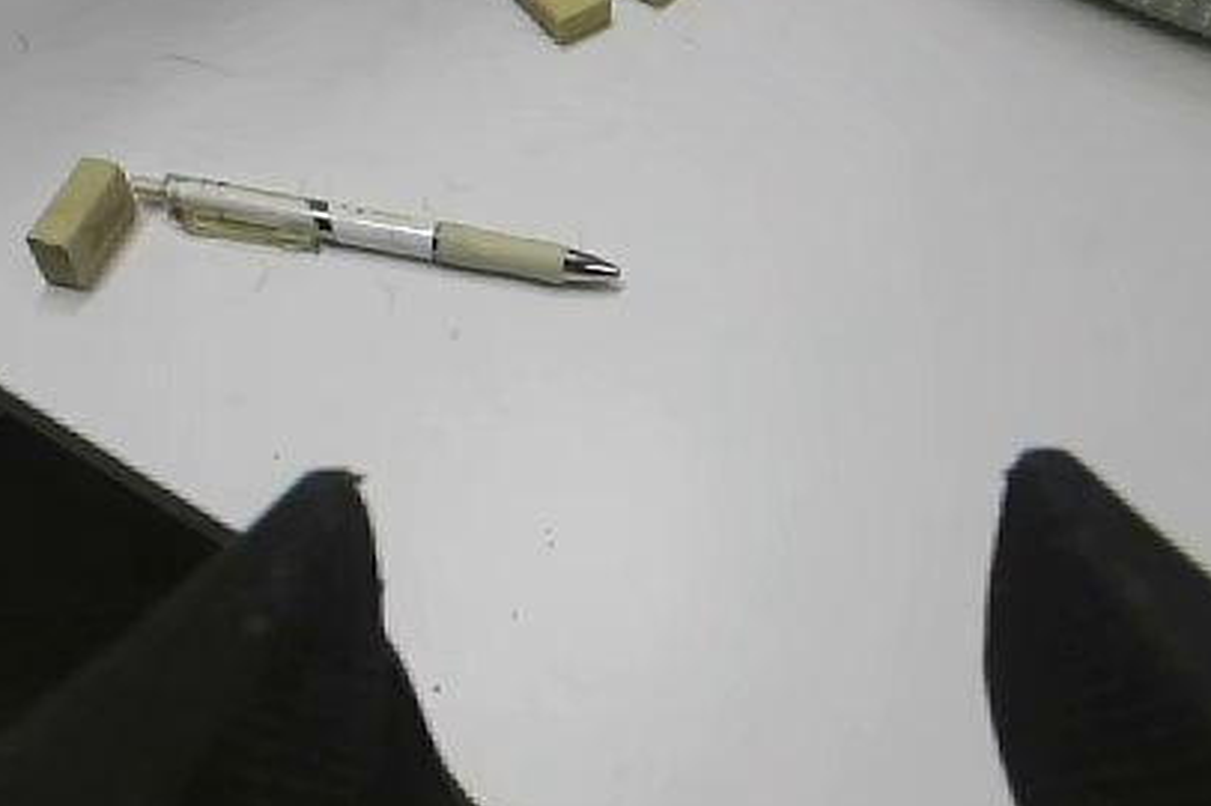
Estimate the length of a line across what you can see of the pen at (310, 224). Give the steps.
Physical size ≈ 14.5 cm
Endpoints: (139, 196), (618, 276)
Size in pixels = √((618 - 139)² + (276 - 196)²) = 486 px
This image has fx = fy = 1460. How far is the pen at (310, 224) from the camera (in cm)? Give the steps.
Depth = focal length × physical size / size in pixels = 1460 × 14.5 / 486 = 43.6 cm
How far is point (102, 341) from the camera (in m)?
0.404
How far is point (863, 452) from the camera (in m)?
0.392
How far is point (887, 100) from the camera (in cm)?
47.5
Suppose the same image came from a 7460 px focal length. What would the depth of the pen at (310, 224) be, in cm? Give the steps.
Depth = focal length × physical size / size in pixels = 7460 × 14.5 / 486 = 222.6 cm
